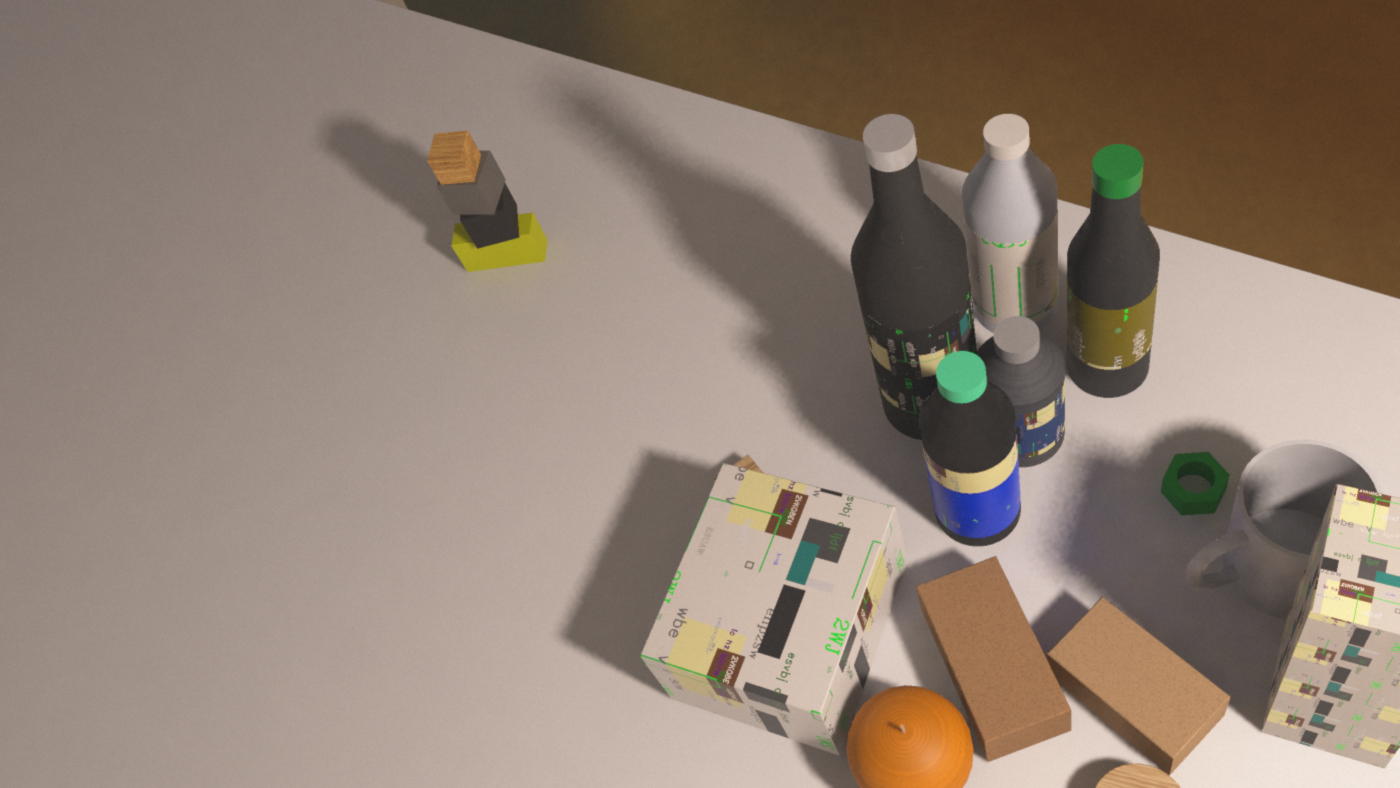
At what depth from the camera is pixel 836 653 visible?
2.728 ft

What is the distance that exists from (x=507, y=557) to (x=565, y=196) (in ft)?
1.21

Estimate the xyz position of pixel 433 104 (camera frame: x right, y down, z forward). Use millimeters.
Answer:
(-271, -295, 1329)

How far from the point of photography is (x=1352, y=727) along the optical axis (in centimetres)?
76.8

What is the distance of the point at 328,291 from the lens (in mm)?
1225

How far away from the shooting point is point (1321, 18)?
7.159 ft

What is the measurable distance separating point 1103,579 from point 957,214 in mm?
347

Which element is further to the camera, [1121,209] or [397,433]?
[397,433]

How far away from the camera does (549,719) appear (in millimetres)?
948

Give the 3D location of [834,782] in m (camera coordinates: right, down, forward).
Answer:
(0.090, 0.261, 0.877)

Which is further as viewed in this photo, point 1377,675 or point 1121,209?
point 1121,209

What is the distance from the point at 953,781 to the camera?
0.81 m

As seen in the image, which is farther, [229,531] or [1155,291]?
[229,531]

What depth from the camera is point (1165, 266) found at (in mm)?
1028

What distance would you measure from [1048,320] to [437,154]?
50.9cm

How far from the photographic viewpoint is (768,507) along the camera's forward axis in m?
0.90

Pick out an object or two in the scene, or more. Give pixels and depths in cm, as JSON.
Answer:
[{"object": "box", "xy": [779, 606], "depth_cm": 85.7}]

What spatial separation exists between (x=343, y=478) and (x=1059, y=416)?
588 millimetres
